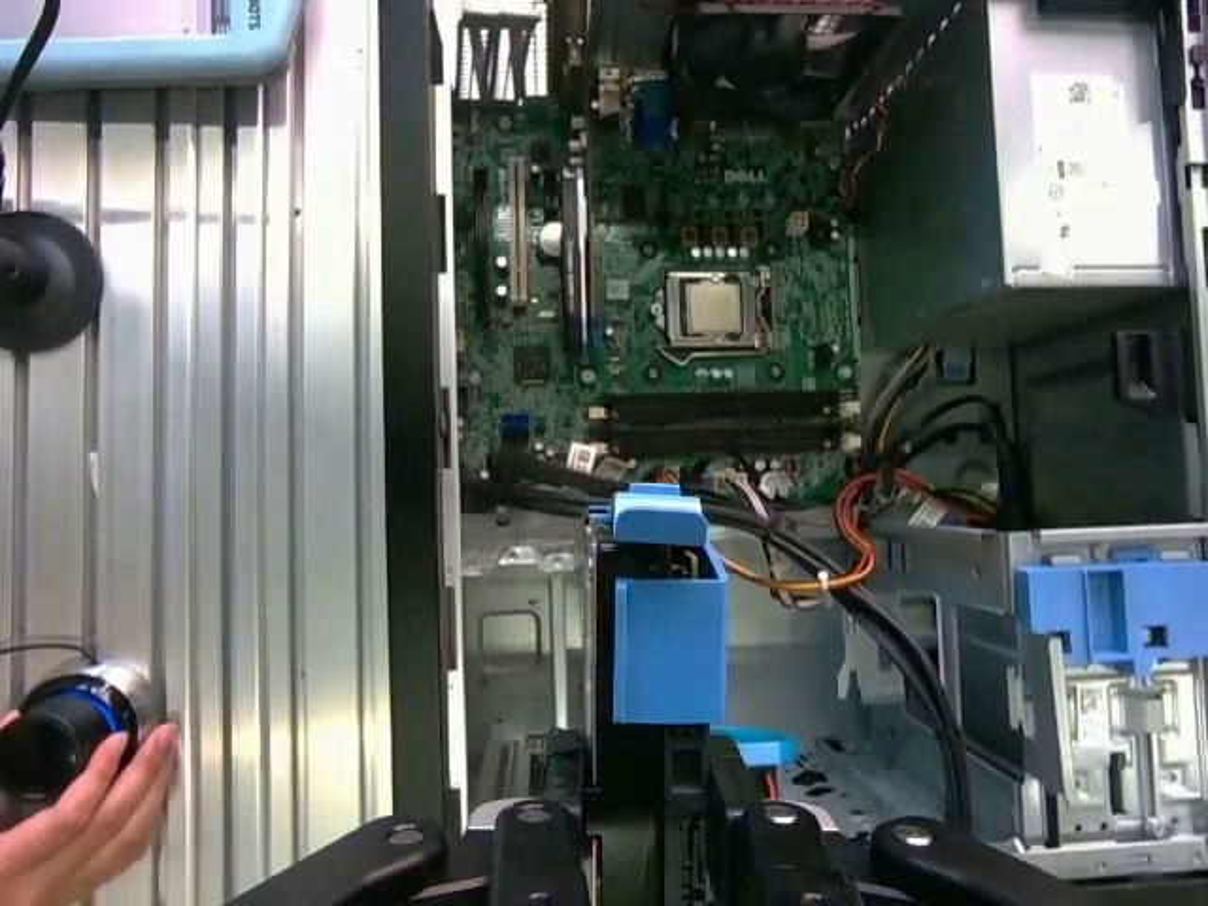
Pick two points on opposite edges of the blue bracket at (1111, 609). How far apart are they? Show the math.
Actual size ≈ 4.2 cm
Edges: (1111, 563), (1111, 667)
Apparent size = 667 − 563 = 104 px
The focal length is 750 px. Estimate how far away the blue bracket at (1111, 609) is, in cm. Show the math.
Distance from the camera = focal length × actual size ÷ apparent size = 750 × 4.2 ÷ 104 = 30.3 cm
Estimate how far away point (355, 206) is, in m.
0.45
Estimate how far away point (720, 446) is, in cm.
44.0
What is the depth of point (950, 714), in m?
0.33
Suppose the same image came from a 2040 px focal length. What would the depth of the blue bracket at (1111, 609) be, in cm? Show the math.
Distance from the camera = focal length × actual size ÷ apparent size = 2040 × 4.2 ÷ 104 = 82.4 cm
